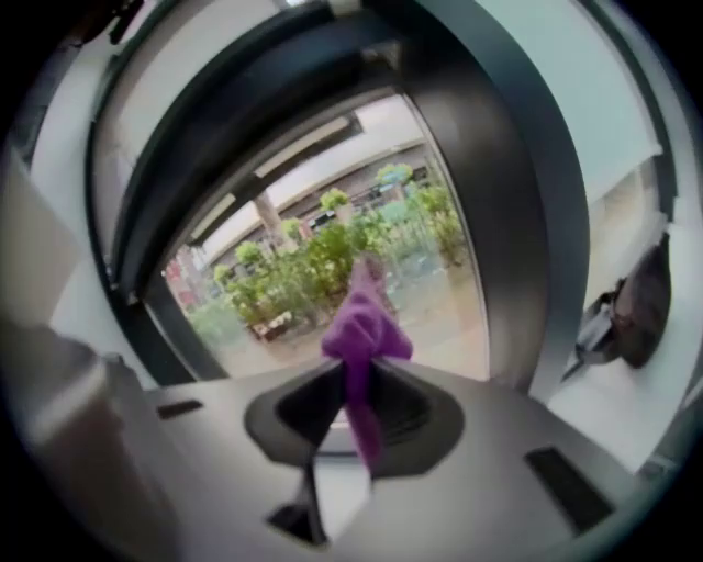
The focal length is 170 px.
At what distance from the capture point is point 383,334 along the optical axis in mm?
112

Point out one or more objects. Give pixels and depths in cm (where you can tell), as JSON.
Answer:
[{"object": "window glass", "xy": [319, 274]}, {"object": "purple cloth", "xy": [363, 325], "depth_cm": 10.7}]

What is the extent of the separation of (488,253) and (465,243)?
3.6 centimetres

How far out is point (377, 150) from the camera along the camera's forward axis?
0.177 metres

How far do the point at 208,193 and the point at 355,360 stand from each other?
11.78 inches

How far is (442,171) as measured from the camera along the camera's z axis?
16.0 centimetres

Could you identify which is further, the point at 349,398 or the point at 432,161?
the point at 432,161

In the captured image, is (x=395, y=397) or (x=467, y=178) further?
(x=467, y=178)

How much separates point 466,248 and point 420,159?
12.8 centimetres

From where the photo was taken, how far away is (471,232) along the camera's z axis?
168 mm

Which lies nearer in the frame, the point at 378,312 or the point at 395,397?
the point at 395,397

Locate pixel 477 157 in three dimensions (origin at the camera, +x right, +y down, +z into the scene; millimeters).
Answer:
(108, -106, 106)

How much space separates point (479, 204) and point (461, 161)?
4.6cm

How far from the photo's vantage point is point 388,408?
80 mm

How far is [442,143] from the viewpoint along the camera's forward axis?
0.132 m

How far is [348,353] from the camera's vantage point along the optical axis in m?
0.100

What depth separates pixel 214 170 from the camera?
0.161 meters

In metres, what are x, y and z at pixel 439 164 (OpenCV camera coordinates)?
(0.099, -0.131, 0.156)
